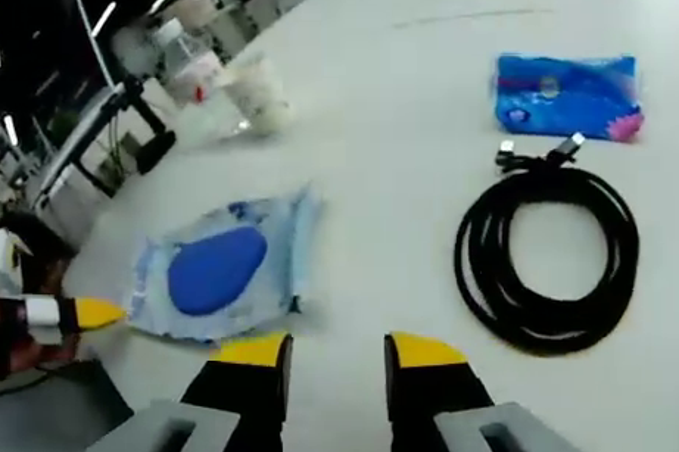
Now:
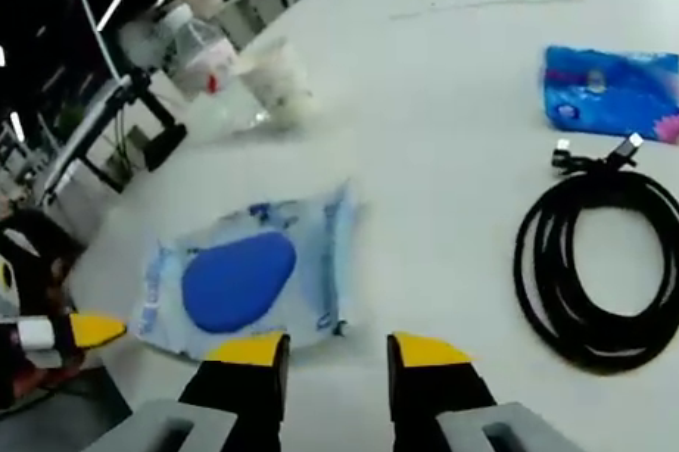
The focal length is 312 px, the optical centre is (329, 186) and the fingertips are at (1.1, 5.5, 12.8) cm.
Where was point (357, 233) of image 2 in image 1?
[317, 227]
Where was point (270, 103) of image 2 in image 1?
[250, 113]
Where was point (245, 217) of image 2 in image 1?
[224, 214]
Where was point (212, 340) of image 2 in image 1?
[192, 322]
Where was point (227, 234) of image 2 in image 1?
[208, 230]
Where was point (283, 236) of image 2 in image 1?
[256, 230]
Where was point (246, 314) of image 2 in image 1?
[221, 298]
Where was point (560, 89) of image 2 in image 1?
[512, 94]
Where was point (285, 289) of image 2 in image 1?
[255, 276]
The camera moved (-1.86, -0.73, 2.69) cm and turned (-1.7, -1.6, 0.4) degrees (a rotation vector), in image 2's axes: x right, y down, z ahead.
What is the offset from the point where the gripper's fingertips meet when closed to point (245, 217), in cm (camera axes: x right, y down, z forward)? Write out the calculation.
In image 1: (224, 214)
Lens distortion: too large to triangulate
Estimated depth ~ 25.4 cm
Right of the camera ~ -7.1 cm
Down from the camera ~ 2.6 cm
From the fingertips = (right, down, depth) - fingertips = (-7.1, 2.6, 25.4) - (1.1, 5.5, 12.8) = (-8.2, -2.9, 12.6) cm
Between the fingers? no
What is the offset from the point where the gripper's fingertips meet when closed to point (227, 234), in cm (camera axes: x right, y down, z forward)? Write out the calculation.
In image 1: (208, 230)
Lens distortion: small
Without the rotation = (208, 230) rotated by (1.7, 1.6, -0.4) degrees = (219, 221)
Shift in y = 221 - 234 = -13 px
Pixels from centre = 221 - 186 = 35 px
Depth = (focal length * move down - pixels from centre * move ahead) / shift = (312 * (-0.73) - 35 * 2.69) / (-13) = (-227.76 - 94.15) / (-13) = -321.91 / (-13) = 24.8 cm
Right of the camera ~ -8.5 cm
Down from the camera ~ 4.0 cm
From the fingertips = (right, down, depth) - fingertips = (-8.5, 4.0, 24.8) - (1.1, 5.5, 12.8) = (-9.6, -1.5, 12.0) cm
Between the fingers? no
